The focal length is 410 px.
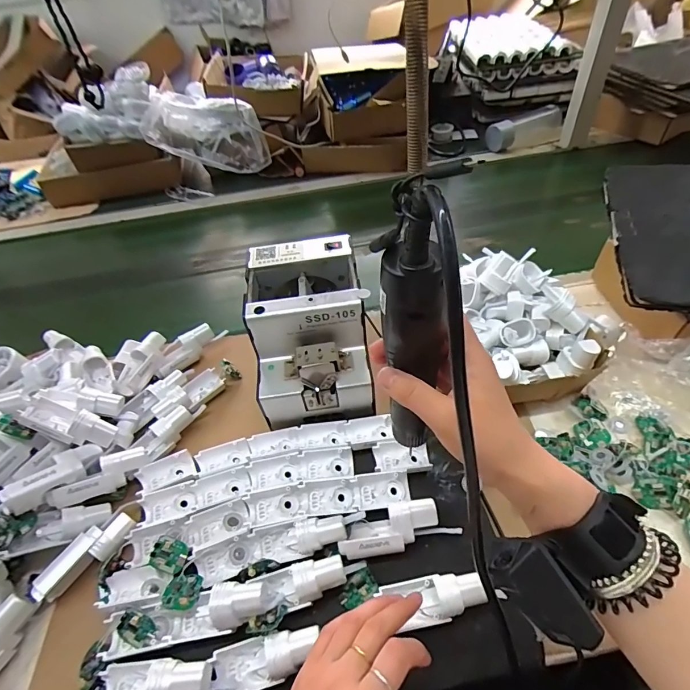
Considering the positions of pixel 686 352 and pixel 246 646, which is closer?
pixel 246 646

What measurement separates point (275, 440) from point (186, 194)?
71.2 cm

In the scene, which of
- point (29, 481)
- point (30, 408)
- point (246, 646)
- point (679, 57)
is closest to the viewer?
point (246, 646)

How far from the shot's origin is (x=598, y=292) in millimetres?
605

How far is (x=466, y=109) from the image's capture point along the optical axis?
102.7 cm

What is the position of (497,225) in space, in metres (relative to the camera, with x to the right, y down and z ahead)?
(0.389, -0.303, 1.056)

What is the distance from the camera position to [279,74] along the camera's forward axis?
98.1 centimetres

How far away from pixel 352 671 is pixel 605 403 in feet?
1.300

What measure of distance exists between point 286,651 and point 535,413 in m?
0.354

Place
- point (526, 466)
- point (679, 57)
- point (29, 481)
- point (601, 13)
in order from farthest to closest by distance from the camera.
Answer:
1. point (679, 57)
2. point (601, 13)
3. point (29, 481)
4. point (526, 466)

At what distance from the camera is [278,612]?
13.26 inches

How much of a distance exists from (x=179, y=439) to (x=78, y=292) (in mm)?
583

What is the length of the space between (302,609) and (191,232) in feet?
2.884

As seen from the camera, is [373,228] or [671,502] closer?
[671,502]

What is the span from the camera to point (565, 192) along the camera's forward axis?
1.025 metres

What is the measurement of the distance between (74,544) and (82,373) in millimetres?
208

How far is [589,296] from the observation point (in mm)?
605

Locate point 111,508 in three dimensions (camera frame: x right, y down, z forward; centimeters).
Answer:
(-24.6, 17.2, 43.1)

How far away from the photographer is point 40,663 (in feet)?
1.190

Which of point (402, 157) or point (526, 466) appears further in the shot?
point (402, 157)

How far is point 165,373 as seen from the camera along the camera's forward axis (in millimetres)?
543

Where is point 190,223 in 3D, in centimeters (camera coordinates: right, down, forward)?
(-36.9, -29.2, 99.1)

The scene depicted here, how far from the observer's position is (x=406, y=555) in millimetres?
383
